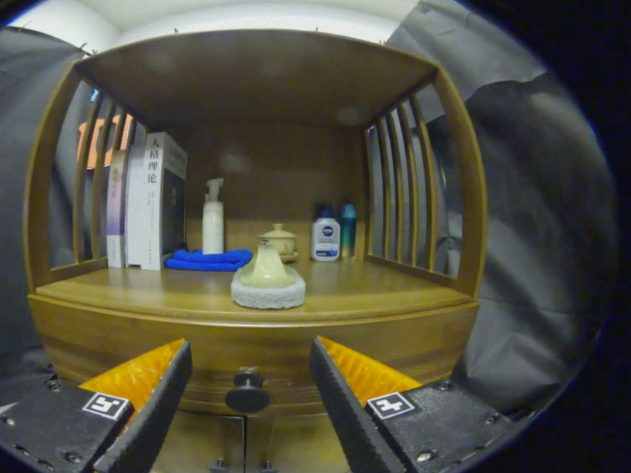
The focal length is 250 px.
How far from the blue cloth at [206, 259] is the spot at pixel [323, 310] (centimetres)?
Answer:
23.9cm
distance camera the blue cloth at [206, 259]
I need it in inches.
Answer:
14.5in
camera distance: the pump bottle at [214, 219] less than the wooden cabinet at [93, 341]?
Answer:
no
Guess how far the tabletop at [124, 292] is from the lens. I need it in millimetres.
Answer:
200mm
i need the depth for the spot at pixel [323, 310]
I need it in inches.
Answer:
8.5in
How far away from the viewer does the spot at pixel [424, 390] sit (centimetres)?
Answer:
7.3cm
